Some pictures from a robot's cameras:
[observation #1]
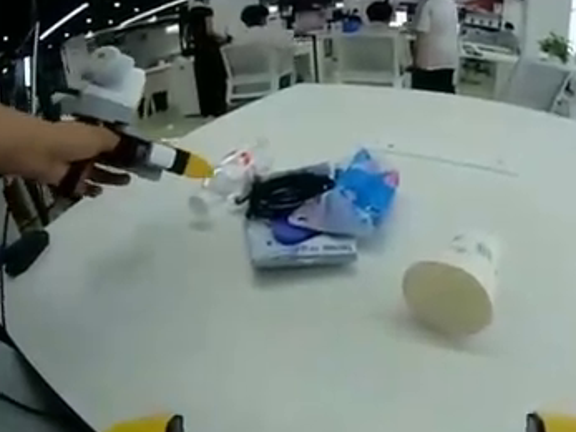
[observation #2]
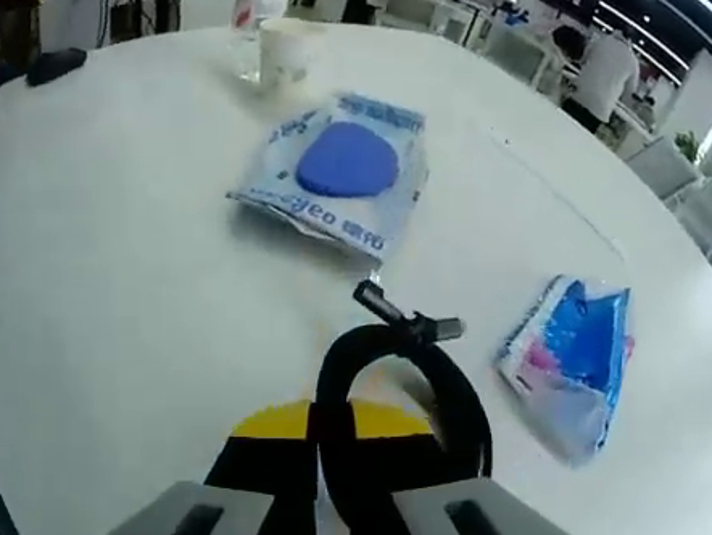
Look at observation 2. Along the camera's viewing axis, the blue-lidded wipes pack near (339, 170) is 255 millimeters out.
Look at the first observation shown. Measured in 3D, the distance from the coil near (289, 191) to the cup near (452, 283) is 268 millimeters.
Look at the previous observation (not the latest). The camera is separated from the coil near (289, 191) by 461 millimeters.
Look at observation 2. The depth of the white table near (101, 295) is 150 millimeters.
